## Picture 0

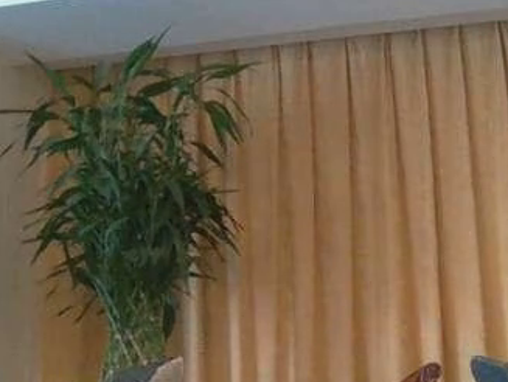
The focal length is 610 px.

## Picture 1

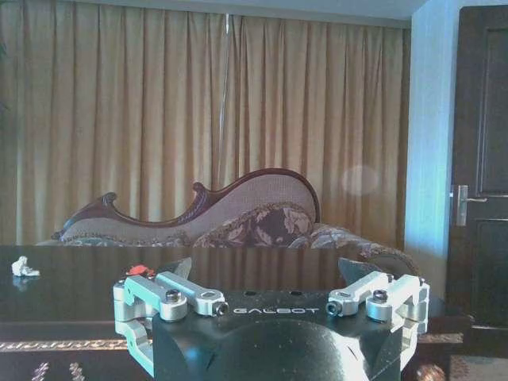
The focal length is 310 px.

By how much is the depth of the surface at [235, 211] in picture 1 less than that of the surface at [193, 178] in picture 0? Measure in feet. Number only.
1.1

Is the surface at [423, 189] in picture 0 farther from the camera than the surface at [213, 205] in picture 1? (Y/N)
Y.

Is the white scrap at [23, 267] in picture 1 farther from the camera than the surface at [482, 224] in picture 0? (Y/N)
N.

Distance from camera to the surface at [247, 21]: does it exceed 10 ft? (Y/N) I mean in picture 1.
N.

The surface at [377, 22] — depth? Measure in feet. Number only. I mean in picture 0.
8.7

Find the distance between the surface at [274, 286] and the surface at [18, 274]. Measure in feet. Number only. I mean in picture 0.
3.8

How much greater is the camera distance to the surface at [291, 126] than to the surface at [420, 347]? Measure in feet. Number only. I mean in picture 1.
7.2

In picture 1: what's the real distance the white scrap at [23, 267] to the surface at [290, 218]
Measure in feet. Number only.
4.5

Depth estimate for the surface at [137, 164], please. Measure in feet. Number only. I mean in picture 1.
8.1

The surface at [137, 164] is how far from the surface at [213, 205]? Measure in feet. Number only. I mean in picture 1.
2.8

